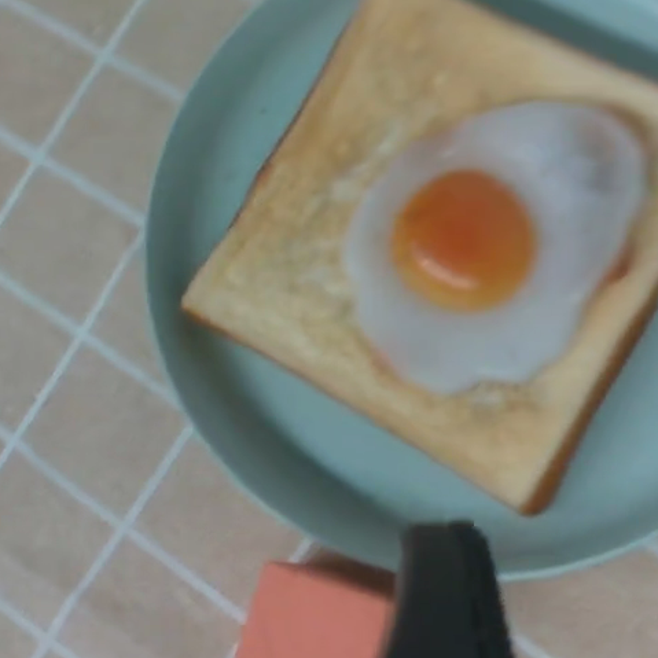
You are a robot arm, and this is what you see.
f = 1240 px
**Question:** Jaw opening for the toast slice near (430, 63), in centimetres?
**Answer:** 10.7 centimetres

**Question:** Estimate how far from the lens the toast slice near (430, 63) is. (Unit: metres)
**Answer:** 0.328 metres

